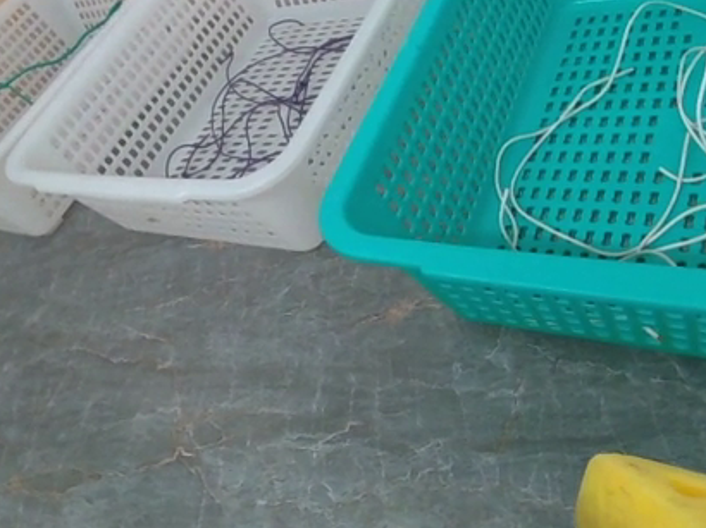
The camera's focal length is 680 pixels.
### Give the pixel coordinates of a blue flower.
not in the image

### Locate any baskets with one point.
(408, 171)

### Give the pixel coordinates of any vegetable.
no vegetable visible

